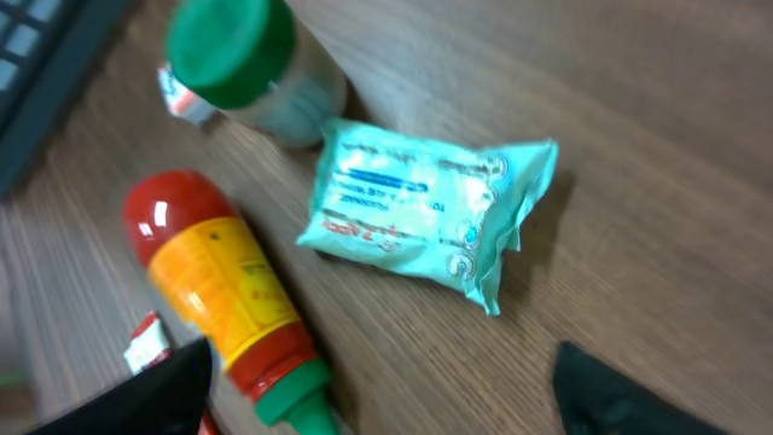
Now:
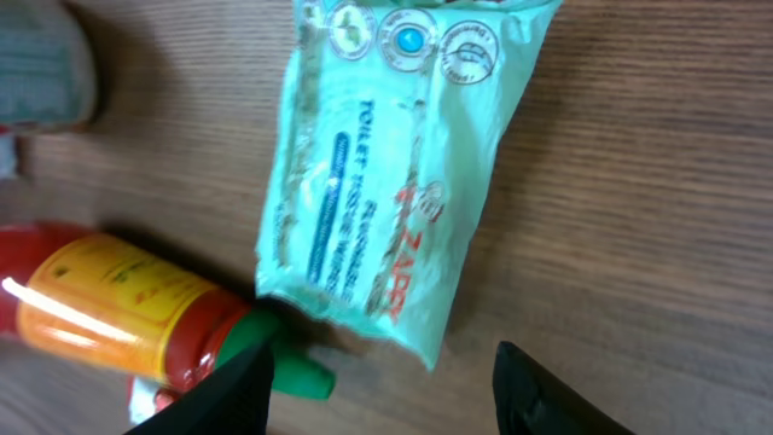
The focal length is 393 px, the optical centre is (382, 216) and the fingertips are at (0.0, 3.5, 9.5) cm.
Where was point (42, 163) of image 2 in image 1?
[227, 135]
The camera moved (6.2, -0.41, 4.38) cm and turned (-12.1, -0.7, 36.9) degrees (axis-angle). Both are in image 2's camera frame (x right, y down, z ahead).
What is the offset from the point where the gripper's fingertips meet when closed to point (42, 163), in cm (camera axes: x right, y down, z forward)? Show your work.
Same point in image 1: (227, 135)
Lens distortion: small
Corrected for the turn = (227, 135) rotated by (12.1, 0.7, -36.9) degrees = (182, 165)
Shift in x = 182 - 42 = 140 px
Pixels from centre = 182 - 382 = -200 px
Depth = (focal length · move right - pixels from centre · move ahead) / shift = (393 · 6.2 - (-200) · 4.38) / 140 = (2436.6 - (-876)) / 140 = 3312.6 / 140 = 23.7 cm
Right of the camera ≈ -20.8 cm
Down from the camera ≈ -3.2 cm
From the fingertips = (right, down, depth) - fingertips = (-20.8, -3.2, 23.7) - (0.0, 3.5, 9.5) = (-20.8, -6.7, 14.2) cm
Would closing now pinch that exact spot? no
